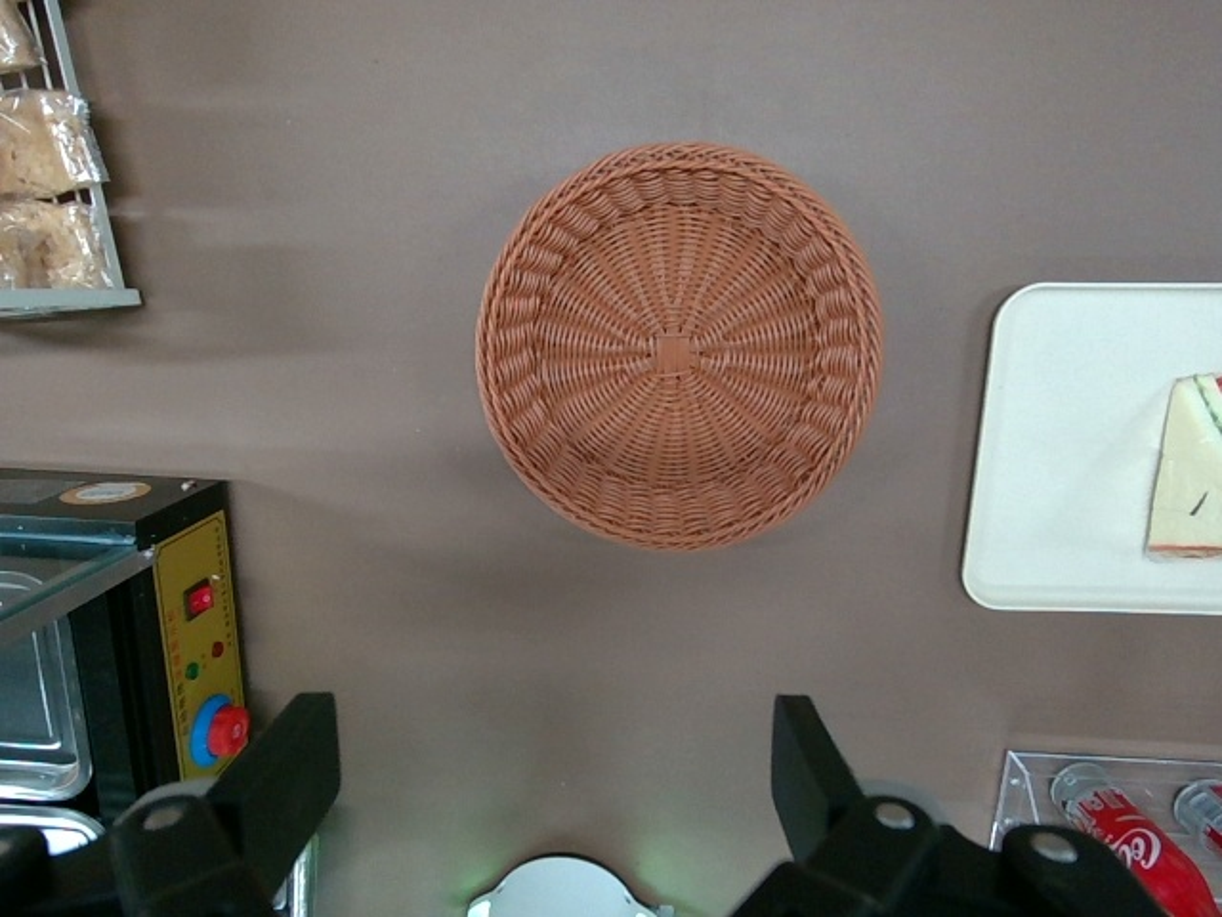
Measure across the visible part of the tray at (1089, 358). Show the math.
Real span ≈ 26.7 cm
Opposite edges: (1091, 609), (1095, 285)
Span in the image = √((1095 - 1091)² + (609 - 285)²) = 324 px
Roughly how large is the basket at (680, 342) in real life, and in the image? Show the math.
Real span ≈ 29.2 cm
Opposite edges: (679, 144), (679, 549)
Span in the image = 549 - 144 = 405 px
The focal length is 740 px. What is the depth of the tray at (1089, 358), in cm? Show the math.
Depth = focal length × real span / span in the image = 740 × 26.7 / 324 = 61.0 cm
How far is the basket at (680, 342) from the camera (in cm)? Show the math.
Depth = focal length × real span / span in the image = 740 × 29.2 / 405 = 53.4 cm
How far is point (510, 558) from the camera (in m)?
0.642
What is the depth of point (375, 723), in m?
0.691
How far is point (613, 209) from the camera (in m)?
0.541
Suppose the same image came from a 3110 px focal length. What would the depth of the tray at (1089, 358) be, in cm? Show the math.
Depth = focal length × real span / span in the image = 3110 × 26.7 / 324 = 256.3 cm
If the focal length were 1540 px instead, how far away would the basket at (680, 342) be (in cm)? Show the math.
Depth = focal length × real span / span in the image = 1540 × 29.2 / 405 = 111.0 cm
